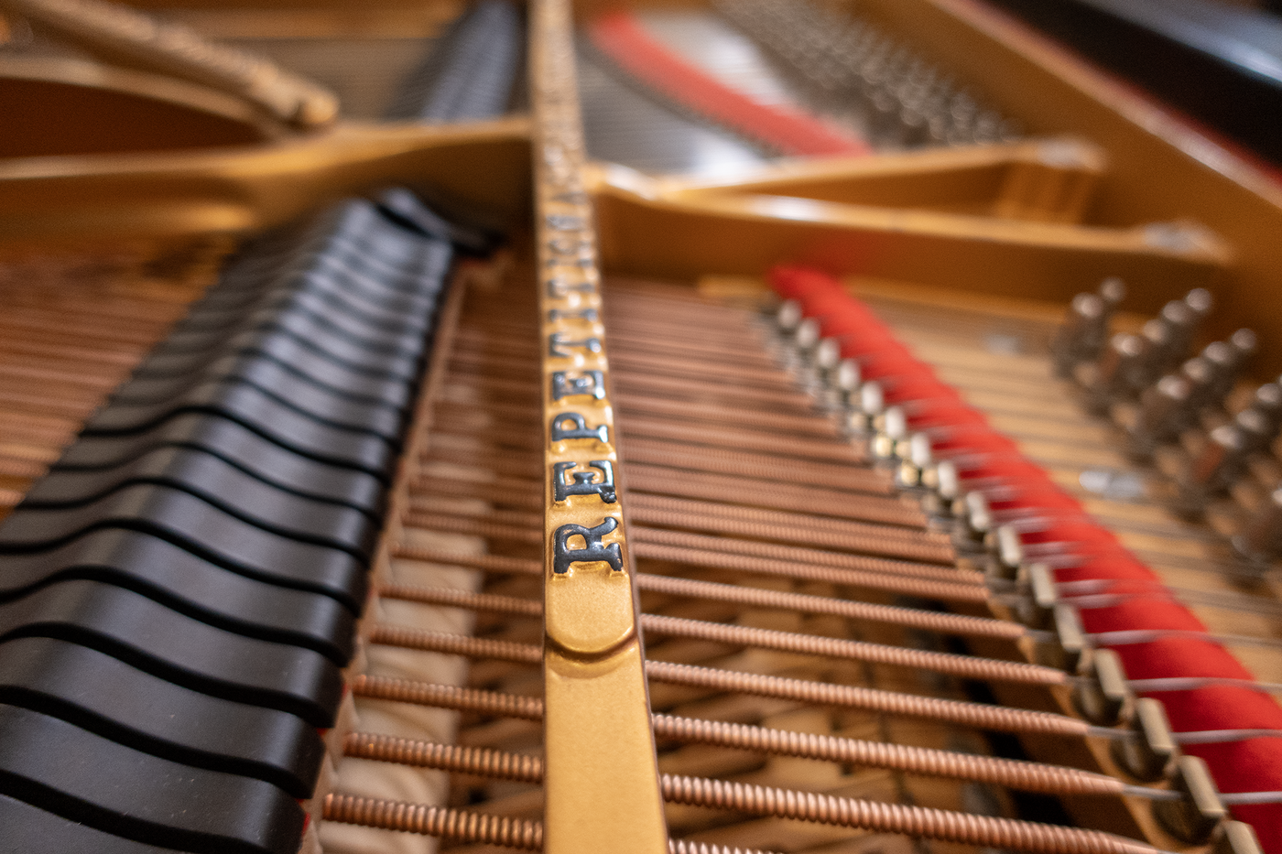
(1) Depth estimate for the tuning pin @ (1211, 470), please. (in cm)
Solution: 29.1cm
